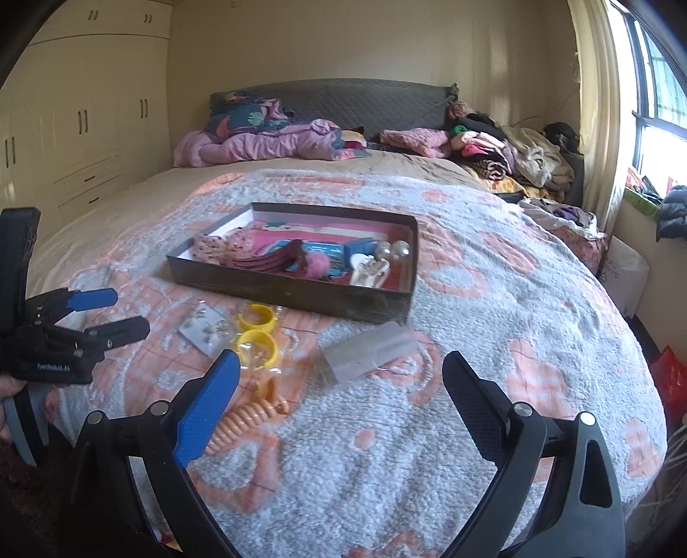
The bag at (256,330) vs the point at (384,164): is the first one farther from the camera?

no

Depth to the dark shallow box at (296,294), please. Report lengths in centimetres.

25.8cm

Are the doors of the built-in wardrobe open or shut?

The doors of the wardrobe are shut.

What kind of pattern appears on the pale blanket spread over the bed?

Pinkish-orange patches resembling flowers

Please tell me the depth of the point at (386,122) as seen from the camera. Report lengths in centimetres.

178.1cm

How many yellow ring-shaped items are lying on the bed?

There are two yellow ring-shaped items on the bed.

